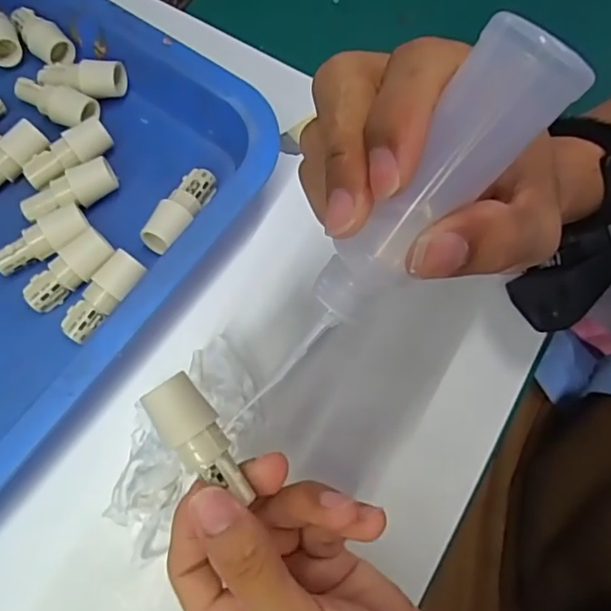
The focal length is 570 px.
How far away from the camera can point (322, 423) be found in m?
0.317

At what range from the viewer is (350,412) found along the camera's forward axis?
320 millimetres

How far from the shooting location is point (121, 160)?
331 mm

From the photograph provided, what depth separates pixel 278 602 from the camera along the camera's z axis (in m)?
0.192

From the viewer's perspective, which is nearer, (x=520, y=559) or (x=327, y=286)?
(x=327, y=286)

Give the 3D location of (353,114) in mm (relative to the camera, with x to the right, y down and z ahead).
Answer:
(13, -56, 168)

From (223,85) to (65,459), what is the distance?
0.219m

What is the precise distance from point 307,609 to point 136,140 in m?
0.269

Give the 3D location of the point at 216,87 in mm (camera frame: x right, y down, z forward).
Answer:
(-50, -121, 311)

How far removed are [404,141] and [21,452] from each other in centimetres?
21.2

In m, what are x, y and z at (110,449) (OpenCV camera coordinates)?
(-0.105, 0.077, 0.297)

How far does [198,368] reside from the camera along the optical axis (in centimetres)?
30.3

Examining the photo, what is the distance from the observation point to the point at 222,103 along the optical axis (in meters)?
0.315

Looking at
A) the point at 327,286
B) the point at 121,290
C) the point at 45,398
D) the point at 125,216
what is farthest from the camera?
the point at 125,216

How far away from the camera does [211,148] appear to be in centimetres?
34.0

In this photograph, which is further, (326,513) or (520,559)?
(520,559)

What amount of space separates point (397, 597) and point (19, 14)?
396mm

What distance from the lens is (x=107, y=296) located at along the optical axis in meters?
0.288

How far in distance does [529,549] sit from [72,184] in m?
0.385

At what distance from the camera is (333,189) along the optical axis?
6.76 inches

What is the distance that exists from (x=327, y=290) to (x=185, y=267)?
0.377ft

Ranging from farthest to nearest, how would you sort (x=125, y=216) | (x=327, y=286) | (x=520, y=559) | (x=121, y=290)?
(x=520, y=559), (x=125, y=216), (x=121, y=290), (x=327, y=286)

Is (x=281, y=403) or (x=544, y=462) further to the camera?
(x=544, y=462)
